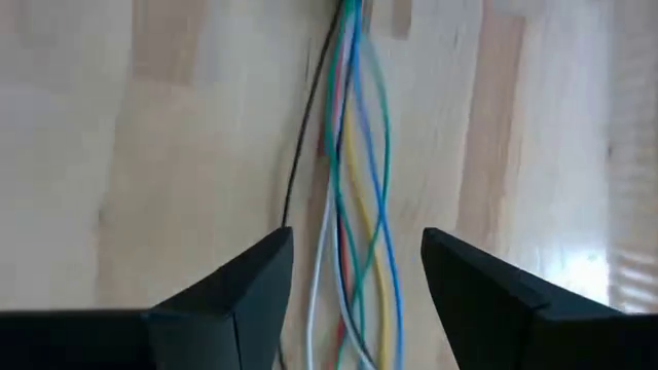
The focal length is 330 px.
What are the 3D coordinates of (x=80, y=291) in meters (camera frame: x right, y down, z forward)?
(-0.107, 0.045, 0.142)

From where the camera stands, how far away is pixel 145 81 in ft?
0.49

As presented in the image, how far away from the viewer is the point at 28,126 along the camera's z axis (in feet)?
0.45

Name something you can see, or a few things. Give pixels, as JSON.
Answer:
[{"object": "cables", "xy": [351, 154]}]

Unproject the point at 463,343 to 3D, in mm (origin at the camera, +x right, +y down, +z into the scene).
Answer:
(33, 39, 82)

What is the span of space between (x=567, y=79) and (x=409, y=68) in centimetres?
10.8

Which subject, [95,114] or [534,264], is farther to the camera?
[534,264]

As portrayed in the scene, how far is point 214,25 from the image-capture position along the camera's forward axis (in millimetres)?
155

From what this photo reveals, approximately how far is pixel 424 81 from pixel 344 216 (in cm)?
8.5

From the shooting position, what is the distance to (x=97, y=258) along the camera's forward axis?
14.4cm

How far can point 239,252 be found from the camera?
160 millimetres

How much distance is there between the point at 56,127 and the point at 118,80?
32 millimetres

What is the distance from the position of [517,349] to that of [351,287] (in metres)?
0.12

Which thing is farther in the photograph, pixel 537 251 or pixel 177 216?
pixel 537 251

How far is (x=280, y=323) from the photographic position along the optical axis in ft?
0.29

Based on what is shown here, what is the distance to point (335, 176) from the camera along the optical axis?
6.72 inches

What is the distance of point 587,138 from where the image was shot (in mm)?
211
